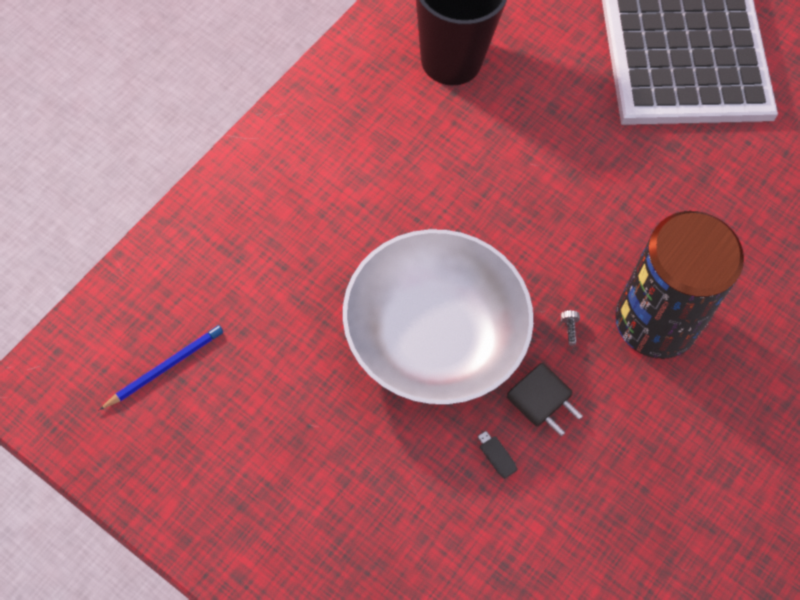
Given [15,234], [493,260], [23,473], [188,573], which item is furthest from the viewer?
[15,234]

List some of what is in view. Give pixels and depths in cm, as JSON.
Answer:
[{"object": "bolt", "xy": [571, 322], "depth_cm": 95.4}, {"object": "can", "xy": [678, 283], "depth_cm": 84.7}]

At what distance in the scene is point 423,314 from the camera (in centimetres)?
95.7

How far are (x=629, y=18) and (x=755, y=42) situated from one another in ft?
0.359

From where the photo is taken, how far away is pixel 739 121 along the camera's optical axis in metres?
1.046

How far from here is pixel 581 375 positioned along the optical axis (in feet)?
3.105

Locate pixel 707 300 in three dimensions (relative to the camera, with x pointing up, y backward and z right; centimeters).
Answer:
(0.0, -85.5, 21.0)

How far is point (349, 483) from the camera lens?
0.903 m

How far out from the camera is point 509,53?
106.7cm

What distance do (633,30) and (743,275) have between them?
0.235 m

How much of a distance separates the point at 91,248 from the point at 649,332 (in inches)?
46.96

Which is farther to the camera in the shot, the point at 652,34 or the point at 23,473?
the point at 23,473

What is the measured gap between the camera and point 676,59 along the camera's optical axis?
1.052m

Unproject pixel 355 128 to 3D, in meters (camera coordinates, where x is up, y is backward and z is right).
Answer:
(0.141, -1.028, -0.037)

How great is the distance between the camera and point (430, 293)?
96.4 cm

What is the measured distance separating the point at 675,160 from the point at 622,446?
255mm

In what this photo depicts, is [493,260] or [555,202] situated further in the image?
[555,202]

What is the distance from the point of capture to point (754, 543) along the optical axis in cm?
89.8
